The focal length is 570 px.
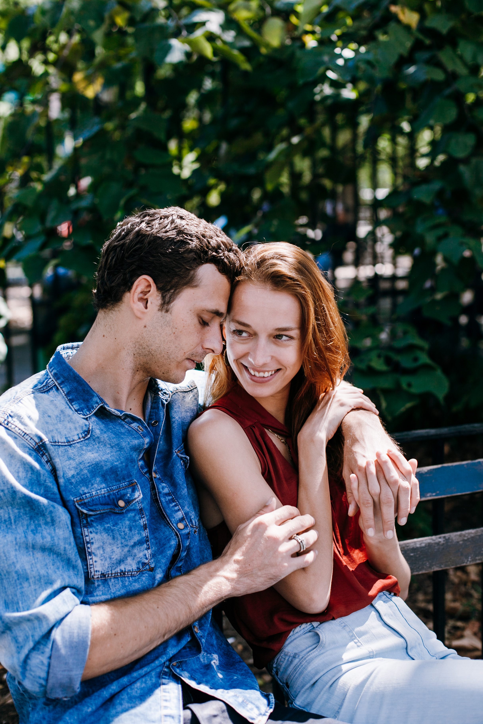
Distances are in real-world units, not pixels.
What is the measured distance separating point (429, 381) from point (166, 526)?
1.58 meters

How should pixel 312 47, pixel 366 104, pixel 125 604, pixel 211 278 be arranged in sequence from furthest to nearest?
pixel 366 104
pixel 312 47
pixel 211 278
pixel 125 604

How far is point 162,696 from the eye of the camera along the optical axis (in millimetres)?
1521

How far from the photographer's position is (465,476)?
2422 millimetres

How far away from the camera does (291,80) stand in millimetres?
3154

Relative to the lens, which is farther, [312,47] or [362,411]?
[312,47]

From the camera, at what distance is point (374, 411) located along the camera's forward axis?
214 centimetres

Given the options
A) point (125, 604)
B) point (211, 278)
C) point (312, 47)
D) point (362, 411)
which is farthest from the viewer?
point (312, 47)

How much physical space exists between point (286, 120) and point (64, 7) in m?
1.29

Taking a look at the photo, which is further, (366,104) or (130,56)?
(366,104)

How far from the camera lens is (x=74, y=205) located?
111 inches

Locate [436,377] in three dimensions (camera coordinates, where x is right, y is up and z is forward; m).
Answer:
(0.95, -0.08, 2.76)

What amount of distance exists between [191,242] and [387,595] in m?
1.38

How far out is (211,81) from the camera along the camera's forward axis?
3.96m

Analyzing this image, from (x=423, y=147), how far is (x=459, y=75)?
2.16 ft

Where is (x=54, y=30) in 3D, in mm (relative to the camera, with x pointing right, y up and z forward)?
(-927, 1649, 2816)

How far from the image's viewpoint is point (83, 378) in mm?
1685

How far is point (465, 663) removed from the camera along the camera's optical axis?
1690 millimetres

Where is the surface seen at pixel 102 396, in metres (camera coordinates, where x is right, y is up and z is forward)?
(-0.42, -0.10, 1.71)

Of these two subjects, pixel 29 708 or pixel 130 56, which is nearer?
pixel 29 708

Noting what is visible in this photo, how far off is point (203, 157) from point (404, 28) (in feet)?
4.32

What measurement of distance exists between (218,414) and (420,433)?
0.97 metres

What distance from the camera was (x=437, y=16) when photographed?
2.78 meters
